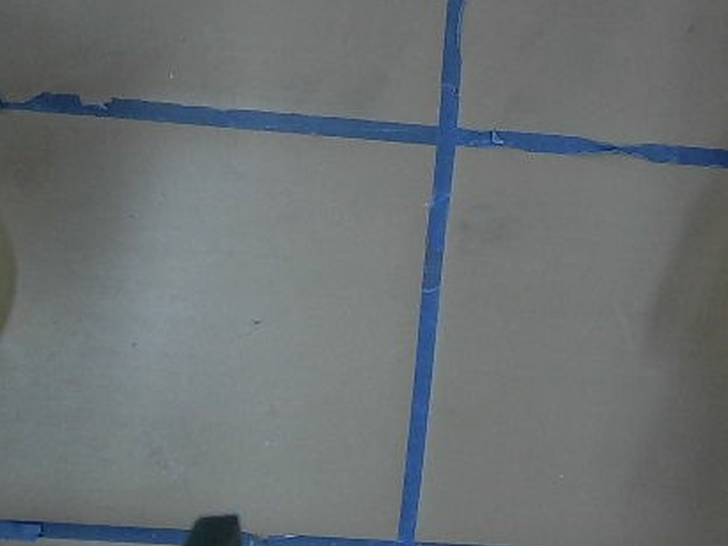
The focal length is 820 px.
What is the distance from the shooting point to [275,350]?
0.459 m

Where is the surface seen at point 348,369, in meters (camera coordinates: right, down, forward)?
(-0.009, 0.053, 0.461)

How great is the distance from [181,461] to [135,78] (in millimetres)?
211

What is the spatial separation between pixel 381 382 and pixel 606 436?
0.133m

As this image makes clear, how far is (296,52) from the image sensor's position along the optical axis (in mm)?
422

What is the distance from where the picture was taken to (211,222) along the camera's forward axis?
1.457ft

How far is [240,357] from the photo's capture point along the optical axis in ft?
1.511

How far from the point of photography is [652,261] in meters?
0.442

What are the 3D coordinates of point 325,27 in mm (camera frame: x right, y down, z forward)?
(-20, -127, 419)

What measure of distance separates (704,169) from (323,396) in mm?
244

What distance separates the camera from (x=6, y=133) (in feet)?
1.433

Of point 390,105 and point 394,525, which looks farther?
point 394,525

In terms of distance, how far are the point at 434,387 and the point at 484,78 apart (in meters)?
0.172

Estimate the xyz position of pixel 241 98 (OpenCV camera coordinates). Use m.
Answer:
(-0.063, -0.091, 0.429)

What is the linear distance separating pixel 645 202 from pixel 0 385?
366 mm

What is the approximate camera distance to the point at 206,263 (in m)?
0.449

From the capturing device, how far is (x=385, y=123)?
0.430m

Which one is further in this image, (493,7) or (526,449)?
(526,449)

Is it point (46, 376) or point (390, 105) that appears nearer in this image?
point (390, 105)

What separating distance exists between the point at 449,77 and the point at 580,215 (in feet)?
0.339

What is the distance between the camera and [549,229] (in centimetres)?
44.0
